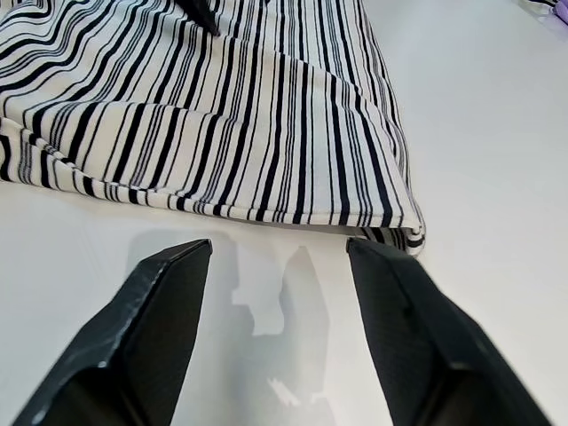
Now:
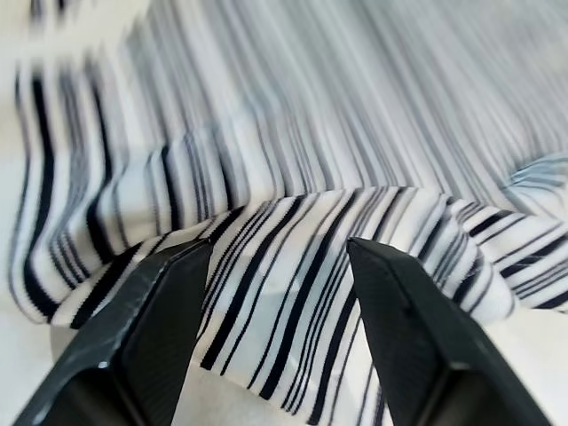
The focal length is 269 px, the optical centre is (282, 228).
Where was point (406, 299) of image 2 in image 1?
on the gripper
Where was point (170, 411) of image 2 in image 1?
on the gripper
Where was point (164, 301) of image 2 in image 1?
on the gripper
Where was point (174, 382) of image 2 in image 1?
on the gripper
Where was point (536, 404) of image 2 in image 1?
on the gripper
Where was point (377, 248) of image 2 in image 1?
on the gripper
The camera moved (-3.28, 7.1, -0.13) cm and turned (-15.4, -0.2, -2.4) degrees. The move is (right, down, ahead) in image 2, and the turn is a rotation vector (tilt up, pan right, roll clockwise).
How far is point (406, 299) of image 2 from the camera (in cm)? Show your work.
Match in image 1: it moves with the camera, so can't triangulate
Depth by eye ~ 6.2 cm
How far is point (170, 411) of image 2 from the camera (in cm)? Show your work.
Match in image 1: it moves with the camera, so can't triangulate
Depth by eye ~ 7.0 cm
